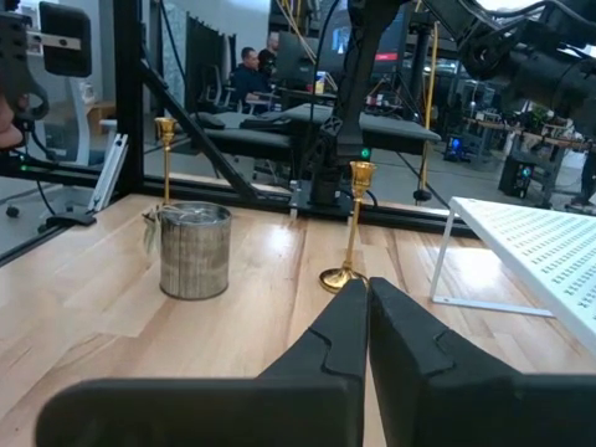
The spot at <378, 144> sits 114 cm from the camera.
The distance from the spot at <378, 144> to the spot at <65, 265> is 86 cm.
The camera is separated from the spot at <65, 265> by 50 cm.
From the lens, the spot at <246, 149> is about 118 cm away.
